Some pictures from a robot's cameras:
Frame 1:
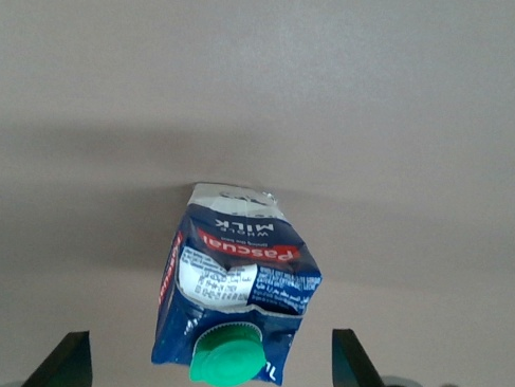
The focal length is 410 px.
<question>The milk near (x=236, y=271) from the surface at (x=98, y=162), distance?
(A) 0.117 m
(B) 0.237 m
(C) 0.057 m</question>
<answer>B</answer>
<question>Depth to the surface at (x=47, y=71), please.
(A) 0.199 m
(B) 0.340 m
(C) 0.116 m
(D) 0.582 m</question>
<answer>B</answer>
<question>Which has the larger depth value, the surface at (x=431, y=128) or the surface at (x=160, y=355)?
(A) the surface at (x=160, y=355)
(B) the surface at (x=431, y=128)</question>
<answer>B</answer>
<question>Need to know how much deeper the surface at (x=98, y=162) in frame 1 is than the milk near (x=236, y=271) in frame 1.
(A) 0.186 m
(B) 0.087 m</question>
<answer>A</answer>
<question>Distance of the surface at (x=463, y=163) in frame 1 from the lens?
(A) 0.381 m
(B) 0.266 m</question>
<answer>A</answer>
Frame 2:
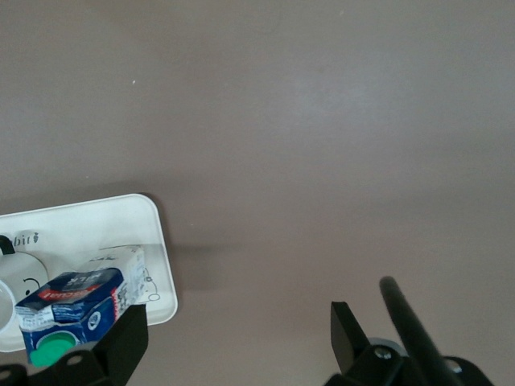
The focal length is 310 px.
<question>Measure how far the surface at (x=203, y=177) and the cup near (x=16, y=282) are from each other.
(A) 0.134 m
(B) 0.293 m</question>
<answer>B</answer>
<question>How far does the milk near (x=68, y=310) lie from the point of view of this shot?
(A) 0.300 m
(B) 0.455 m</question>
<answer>A</answer>
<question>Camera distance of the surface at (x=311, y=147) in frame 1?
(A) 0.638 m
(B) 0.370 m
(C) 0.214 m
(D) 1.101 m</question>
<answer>B</answer>
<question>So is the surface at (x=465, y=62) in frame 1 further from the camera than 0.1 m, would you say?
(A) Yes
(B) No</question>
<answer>A</answer>
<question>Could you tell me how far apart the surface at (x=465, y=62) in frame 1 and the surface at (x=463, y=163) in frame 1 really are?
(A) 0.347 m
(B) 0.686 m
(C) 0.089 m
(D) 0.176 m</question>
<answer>C</answer>
